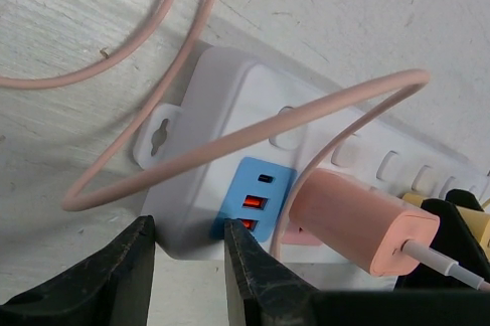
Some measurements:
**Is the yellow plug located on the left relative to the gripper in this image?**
No

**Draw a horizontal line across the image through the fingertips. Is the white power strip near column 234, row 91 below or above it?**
Above

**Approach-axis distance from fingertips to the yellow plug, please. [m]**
0.032 meters

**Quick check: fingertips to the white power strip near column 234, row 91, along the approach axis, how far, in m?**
0.025 meters

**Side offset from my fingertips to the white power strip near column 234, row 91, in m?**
Right: 0.015 meters

